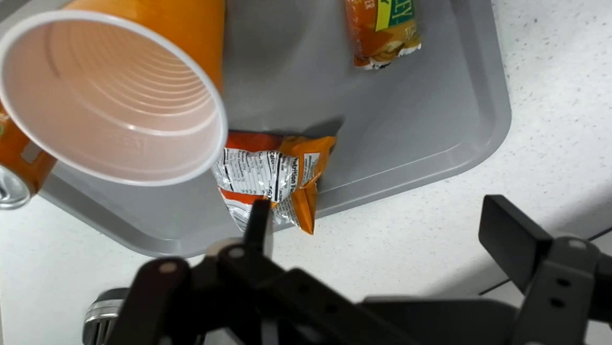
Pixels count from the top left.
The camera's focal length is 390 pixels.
Say the depth of point (85, 13). Roughly is fine. Reply in plain English. -> Roughly 13cm.
Say the depth of the crumpled orange-and-white foil packet @ (265, 173). Roughly is fine. Reply in plain English. -> Roughly 31cm.
Say the depth of the grey rectangular plastic tray @ (396, 124). Roughly is fine. Reply in plain English. -> Roughly 33cm.
Say the depth of point (425, 250). Roughly is fine. Reply in plain English. -> Roughly 49cm.
